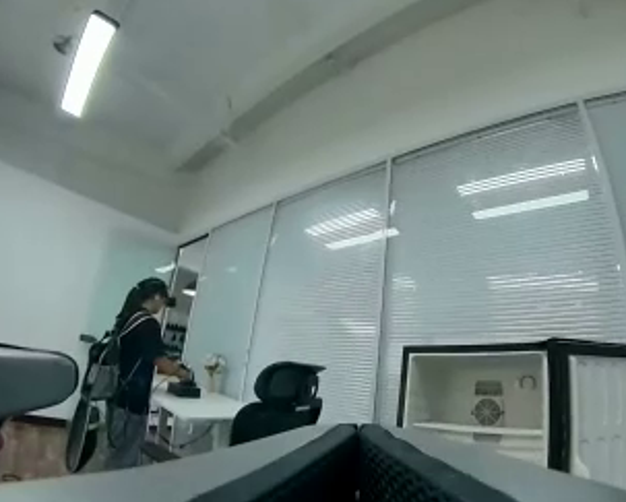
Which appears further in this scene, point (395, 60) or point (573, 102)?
point (395, 60)

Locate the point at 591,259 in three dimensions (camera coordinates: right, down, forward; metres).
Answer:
(1.072, 0.013, 0.922)

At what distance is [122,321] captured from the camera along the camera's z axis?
69.65 inches

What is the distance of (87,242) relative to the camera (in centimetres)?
330.1

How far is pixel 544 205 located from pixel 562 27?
1.20 m

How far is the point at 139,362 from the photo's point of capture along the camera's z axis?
1.65m

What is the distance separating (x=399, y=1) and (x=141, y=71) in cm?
241.7

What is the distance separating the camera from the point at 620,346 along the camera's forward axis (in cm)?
53.8

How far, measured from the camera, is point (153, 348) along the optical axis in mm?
1688

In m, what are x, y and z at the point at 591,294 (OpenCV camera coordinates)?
(1.040, 0.148, 0.884)

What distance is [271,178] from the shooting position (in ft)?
9.15

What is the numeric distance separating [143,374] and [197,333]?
112.7 centimetres

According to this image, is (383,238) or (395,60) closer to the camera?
(383,238)

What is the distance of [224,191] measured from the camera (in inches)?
135.23

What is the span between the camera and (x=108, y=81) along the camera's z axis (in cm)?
280.1

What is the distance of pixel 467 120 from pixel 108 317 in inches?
154.90

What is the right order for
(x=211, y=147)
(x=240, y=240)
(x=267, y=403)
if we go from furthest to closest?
(x=211, y=147) > (x=240, y=240) > (x=267, y=403)

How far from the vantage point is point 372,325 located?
154.8 cm

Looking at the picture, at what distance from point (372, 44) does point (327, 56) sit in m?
0.41

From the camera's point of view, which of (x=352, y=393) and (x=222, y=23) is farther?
(x=222, y=23)

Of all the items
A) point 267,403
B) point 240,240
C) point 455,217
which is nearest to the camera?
point 267,403

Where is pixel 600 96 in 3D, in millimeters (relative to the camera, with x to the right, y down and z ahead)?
(1321, -781, 1034)

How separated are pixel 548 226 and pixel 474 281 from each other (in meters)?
0.41
